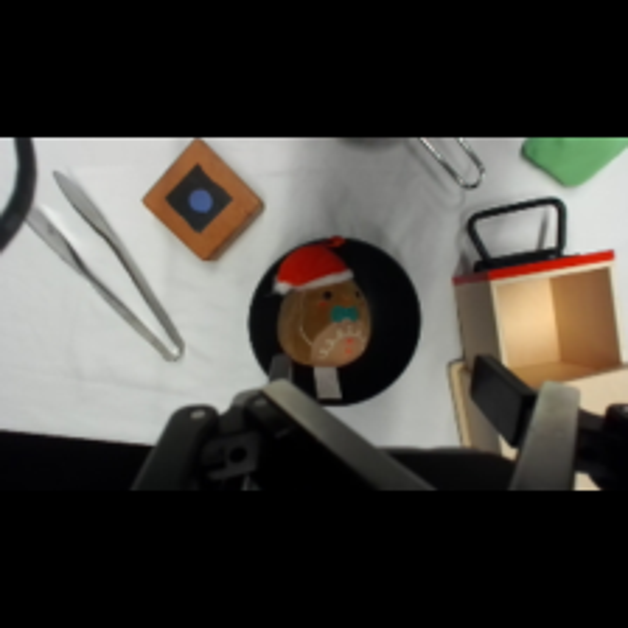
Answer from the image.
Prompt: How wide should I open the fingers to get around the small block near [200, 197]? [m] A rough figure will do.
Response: 0.09 m

